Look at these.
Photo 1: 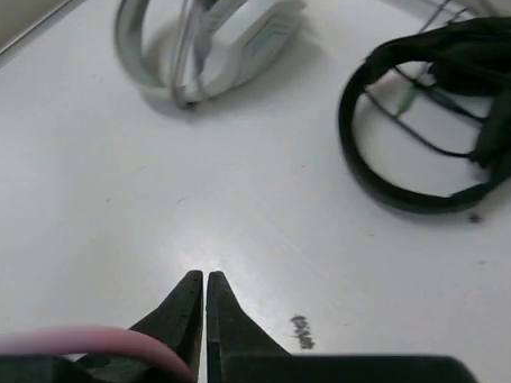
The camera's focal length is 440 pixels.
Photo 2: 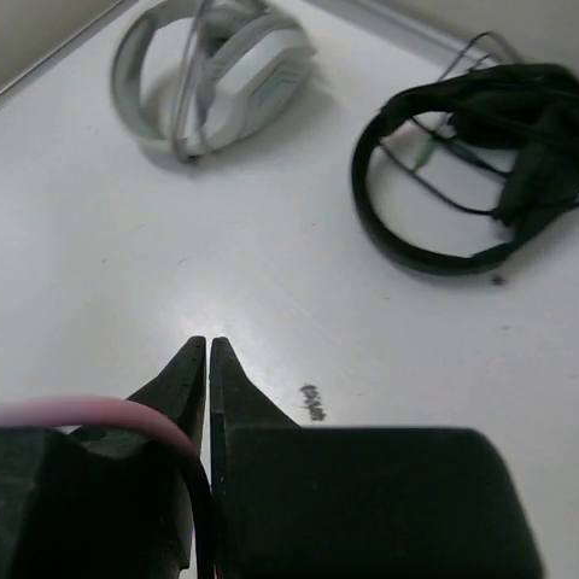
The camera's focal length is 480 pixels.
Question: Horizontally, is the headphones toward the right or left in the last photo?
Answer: Right

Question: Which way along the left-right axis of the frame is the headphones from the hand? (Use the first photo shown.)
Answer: Right

